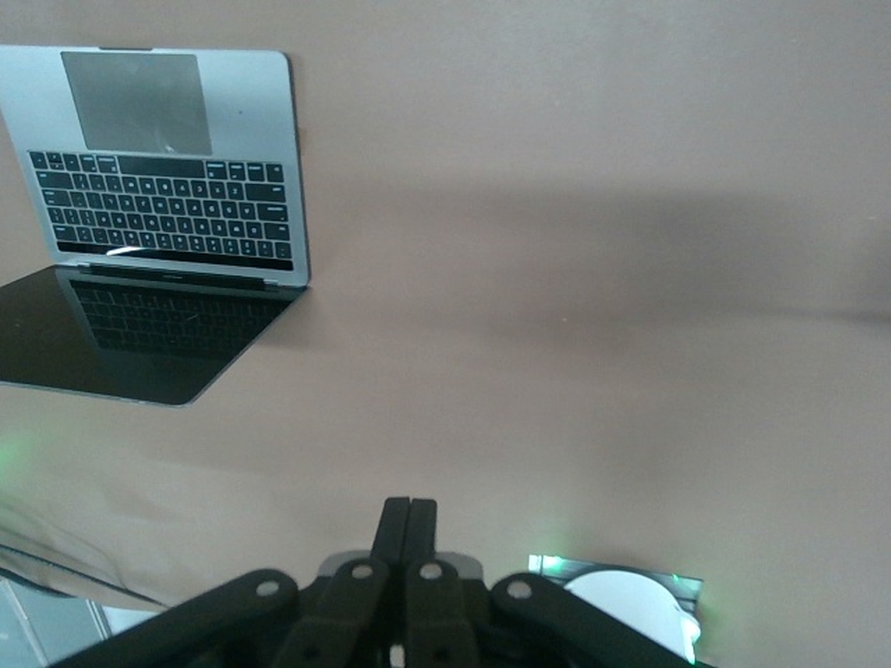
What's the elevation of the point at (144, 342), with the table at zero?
13.5 centimeters
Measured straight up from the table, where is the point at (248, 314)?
6.4 centimeters
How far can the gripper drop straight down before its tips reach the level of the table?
36.3 centimeters
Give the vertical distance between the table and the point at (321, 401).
0.0 centimeters
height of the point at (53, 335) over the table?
14.0 centimeters
